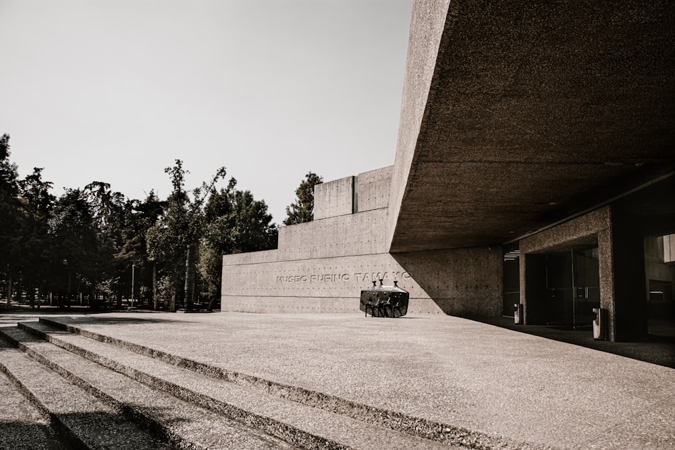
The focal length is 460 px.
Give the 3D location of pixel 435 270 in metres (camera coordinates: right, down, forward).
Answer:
(3.94, 1.83, 18.44)

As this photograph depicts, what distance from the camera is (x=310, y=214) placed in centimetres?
4809

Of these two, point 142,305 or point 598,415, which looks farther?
point 142,305

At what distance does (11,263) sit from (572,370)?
32355mm

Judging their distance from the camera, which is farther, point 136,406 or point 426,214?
point 426,214

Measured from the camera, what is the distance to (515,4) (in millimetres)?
2787

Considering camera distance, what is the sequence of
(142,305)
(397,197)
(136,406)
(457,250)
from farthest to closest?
(142,305) > (457,250) > (397,197) > (136,406)

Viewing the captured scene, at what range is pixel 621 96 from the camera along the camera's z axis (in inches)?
163

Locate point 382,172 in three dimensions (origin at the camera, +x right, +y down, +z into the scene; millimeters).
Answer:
(2083, -2444, 21203)

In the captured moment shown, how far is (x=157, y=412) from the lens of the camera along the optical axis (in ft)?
12.2

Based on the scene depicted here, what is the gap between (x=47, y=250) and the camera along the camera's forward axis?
29.8 m

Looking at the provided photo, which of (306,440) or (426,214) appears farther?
(426,214)

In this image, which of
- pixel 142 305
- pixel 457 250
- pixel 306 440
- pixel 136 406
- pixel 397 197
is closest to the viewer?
pixel 306 440

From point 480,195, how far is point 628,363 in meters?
3.81

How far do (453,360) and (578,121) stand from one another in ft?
10.1

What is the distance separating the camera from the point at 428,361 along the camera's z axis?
5445 millimetres

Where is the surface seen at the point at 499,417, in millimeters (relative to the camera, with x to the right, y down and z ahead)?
(1045, 1243, 2941)

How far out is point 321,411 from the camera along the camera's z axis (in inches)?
138

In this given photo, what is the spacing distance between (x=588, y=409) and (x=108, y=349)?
6488 millimetres

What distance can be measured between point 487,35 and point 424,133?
2.01 m

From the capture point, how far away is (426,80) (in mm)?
4094

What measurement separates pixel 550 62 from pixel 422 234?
33.6 feet

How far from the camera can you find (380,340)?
812cm
